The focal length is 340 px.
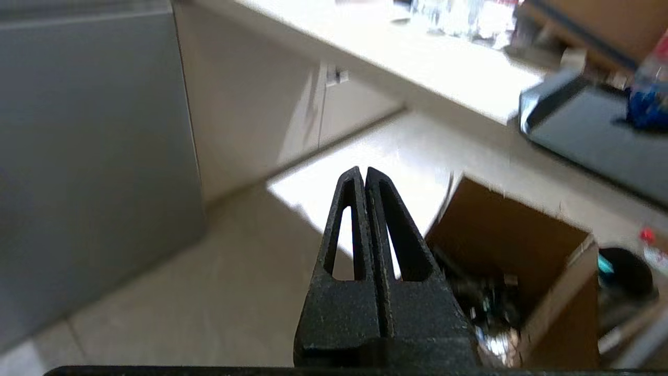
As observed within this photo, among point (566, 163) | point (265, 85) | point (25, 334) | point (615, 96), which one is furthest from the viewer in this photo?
point (265, 85)

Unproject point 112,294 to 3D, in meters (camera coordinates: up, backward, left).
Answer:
(-0.314, -0.990, 0.661)

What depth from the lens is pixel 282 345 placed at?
0.935m

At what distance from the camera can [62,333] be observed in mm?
904

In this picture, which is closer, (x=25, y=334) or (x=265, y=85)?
(x=25, y=334)

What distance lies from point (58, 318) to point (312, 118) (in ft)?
3.668

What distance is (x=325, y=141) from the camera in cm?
169.1

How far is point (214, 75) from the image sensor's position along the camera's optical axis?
3.392 feet

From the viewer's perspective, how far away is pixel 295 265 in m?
1.162

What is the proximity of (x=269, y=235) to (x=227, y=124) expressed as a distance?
16.92 inches

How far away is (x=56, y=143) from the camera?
2.270ft

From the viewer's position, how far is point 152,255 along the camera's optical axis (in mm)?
1037

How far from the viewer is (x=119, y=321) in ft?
3.134

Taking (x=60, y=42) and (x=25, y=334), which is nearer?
(x=60, y=42)

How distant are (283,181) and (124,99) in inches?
31.82

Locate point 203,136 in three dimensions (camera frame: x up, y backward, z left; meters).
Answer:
(0.175, -1.105, 0.433)

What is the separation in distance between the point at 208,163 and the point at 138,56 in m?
0.485
